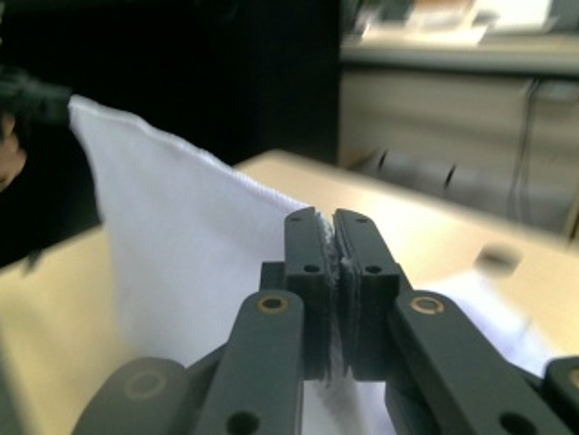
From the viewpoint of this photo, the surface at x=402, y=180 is 6.8 feet away.
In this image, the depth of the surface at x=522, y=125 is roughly 4.6 feet.
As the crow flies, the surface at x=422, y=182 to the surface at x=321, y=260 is 6.8 feet.
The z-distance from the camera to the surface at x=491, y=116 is 4.8 feet.
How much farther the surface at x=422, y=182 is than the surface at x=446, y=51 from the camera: 2.1 feet.
